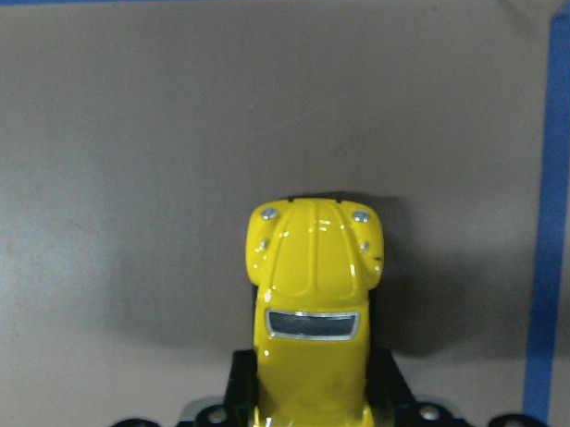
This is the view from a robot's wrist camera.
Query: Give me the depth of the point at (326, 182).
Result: 16.7 centimeters
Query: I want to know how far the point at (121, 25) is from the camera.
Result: 16.4 centimeters
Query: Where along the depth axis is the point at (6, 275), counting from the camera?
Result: 17.9 centimeters
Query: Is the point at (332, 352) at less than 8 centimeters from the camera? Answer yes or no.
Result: no
